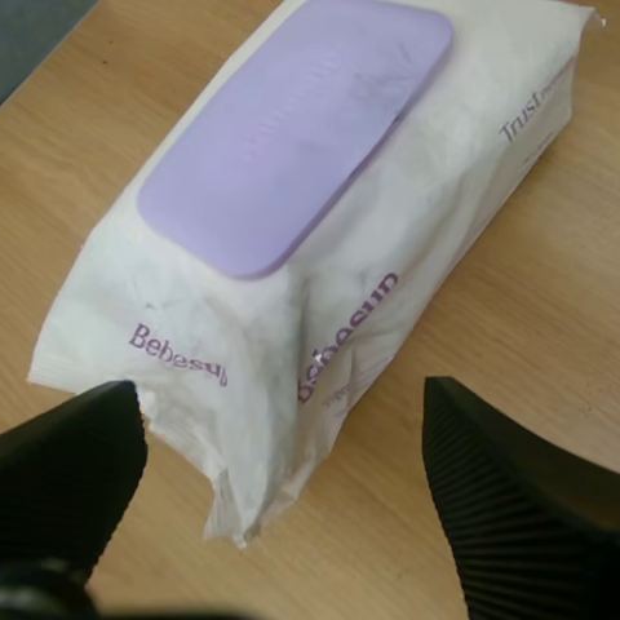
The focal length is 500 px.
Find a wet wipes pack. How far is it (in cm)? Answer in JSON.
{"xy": [344, 247], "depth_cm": 14.9}
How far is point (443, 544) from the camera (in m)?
0.18
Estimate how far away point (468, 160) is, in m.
0.15
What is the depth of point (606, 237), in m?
0.20
